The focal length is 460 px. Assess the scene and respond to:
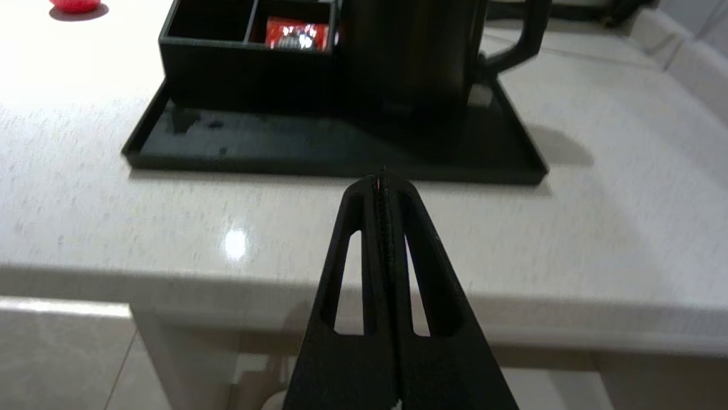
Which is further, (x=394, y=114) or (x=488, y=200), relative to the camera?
(x=394, y=114)

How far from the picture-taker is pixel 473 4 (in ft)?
1.22

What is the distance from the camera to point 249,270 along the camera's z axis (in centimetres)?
29.6

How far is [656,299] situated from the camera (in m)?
0.32

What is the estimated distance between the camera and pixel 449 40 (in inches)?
15.19

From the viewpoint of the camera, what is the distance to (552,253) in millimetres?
340

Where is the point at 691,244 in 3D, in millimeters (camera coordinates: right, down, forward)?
(253, 31, 368)

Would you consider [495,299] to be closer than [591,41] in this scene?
Yes

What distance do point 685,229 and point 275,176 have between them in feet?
1.08

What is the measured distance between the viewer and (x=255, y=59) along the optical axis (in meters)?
0.42

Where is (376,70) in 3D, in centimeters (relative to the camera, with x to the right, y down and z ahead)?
(1.0, -11.9, 41.1)

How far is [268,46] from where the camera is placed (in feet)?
1.37

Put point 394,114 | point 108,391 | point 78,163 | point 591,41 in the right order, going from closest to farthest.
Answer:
1. point 78,163
2. point 394,114
3. point 591,41
4. point 108,391

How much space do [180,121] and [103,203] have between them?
11.1cm

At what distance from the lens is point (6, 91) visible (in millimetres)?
432

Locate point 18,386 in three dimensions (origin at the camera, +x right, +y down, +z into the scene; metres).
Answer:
(-0.854, 0.448, 1.093)

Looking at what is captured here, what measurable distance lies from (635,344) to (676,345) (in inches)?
1.17

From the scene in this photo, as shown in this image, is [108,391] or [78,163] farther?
[108,391]

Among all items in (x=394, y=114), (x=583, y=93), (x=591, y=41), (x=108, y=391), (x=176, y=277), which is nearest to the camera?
(x=176, y=277)

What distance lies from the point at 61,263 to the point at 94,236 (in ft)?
0.09

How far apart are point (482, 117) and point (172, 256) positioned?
31.3cm

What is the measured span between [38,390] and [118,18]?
3.262 ft

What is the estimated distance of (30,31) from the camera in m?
0.52
